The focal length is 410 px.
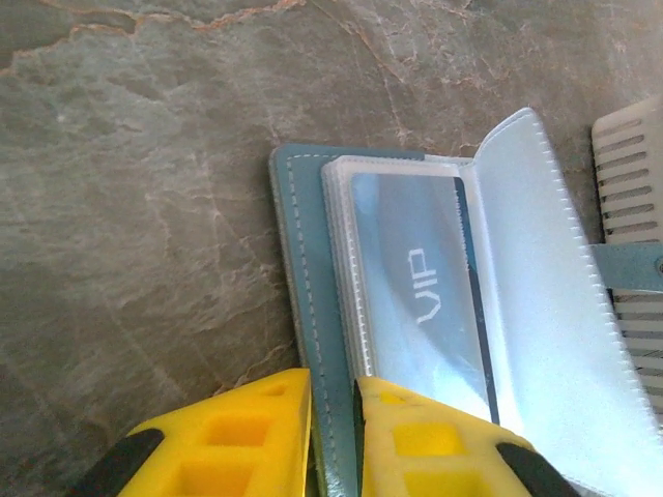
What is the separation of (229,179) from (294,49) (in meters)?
0.045

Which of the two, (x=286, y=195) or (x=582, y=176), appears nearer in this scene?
(x=286, y=195)

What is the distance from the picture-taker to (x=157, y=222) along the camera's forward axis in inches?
3.32

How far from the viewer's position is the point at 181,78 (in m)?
0.091

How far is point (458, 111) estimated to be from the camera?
16.0 centimetres

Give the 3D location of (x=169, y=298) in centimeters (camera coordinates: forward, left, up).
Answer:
(8.4, 3.2, -1.0)

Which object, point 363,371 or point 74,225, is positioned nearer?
point 74,225

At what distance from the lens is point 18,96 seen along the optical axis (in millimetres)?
72

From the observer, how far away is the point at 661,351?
0.208m

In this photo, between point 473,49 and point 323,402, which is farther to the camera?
point 473,49

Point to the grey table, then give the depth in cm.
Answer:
[136, 207], 8.2 cm

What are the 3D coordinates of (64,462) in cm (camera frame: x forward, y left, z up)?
(7.0, 4.5, -3.7)

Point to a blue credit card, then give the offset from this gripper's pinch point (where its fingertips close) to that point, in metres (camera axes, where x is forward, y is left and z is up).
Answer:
(420,300), offset (0.020, -0.025, 0.020)

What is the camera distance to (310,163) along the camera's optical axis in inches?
3.99

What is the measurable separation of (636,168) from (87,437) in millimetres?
270

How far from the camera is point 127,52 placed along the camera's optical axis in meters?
0.085

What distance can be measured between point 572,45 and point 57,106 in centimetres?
28.3

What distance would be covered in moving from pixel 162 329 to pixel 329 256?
0.042 m

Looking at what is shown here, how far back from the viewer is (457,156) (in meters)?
0.155

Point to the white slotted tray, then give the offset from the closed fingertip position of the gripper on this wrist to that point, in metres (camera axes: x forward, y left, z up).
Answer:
[631,155], offset (0.129, -0.167, 0.086)
